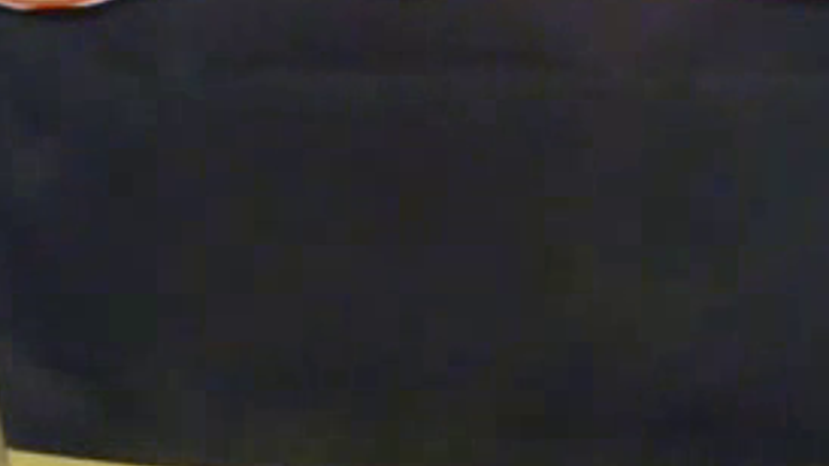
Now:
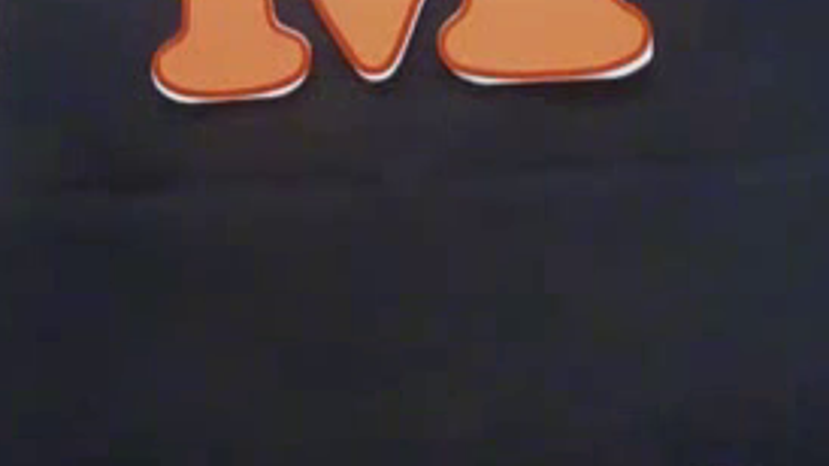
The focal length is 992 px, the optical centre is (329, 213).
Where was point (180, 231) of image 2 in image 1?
[380, 117]
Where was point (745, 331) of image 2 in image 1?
out of view
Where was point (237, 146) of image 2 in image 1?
[444, 27]
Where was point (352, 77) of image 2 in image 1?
out of view
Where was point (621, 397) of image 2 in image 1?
[819, 316]
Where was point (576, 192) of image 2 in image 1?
[794, 98]
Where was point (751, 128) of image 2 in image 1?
out of view
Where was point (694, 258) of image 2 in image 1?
out of view
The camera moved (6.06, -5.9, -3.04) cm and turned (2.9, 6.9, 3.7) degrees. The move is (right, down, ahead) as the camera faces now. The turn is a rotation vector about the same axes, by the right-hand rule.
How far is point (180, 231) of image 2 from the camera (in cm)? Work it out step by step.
Same point in image 1: (380, 117)
Lens distortion: too large to triangulate
Estimated depth ≈ 75.8 cm
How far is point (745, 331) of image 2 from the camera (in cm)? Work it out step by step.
Same point in image 1: out of view, so can't triangulate
Estimated depth ≈ 70.8 cm
